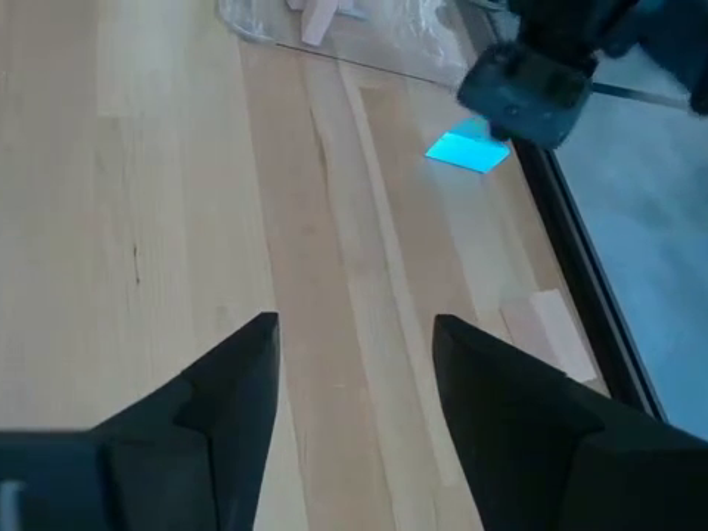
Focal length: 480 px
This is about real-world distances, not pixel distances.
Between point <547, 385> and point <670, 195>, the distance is 2271 millimeters.
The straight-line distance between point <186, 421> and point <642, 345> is 1729 millimeters.
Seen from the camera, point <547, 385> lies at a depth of 76 millimeters.
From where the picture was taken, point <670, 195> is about 1978 millimeters away.
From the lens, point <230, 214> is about 275 millimeters away.
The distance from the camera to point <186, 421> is 59 millimeters.
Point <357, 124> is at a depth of 357 millimeters.
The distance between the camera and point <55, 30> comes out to 273 millimeters.
